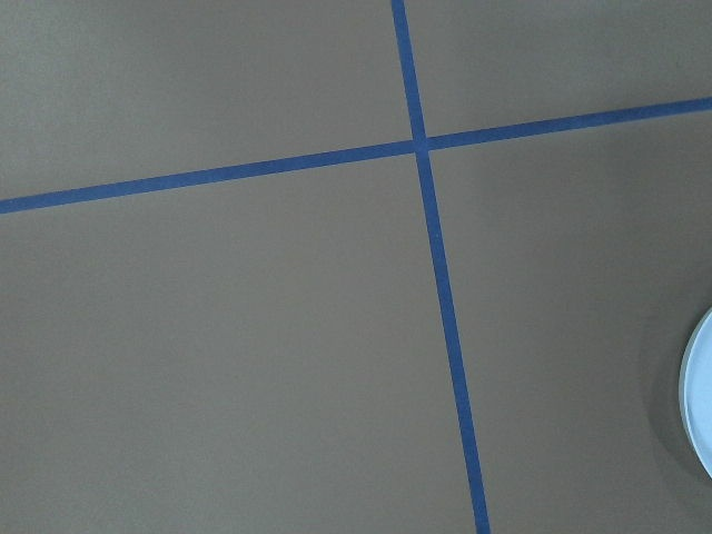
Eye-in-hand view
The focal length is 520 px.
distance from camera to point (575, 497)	37.9 cm.
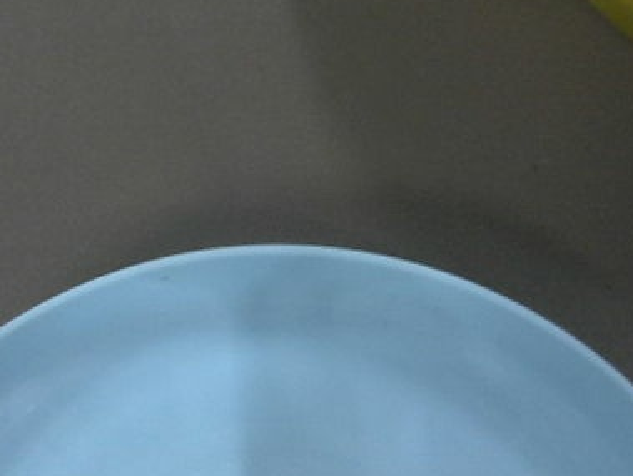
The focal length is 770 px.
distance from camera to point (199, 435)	15.8 cm.
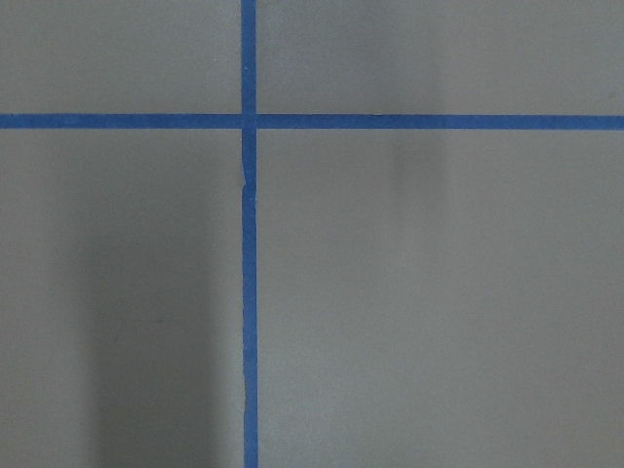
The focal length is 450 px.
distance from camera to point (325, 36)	32.1 cm.
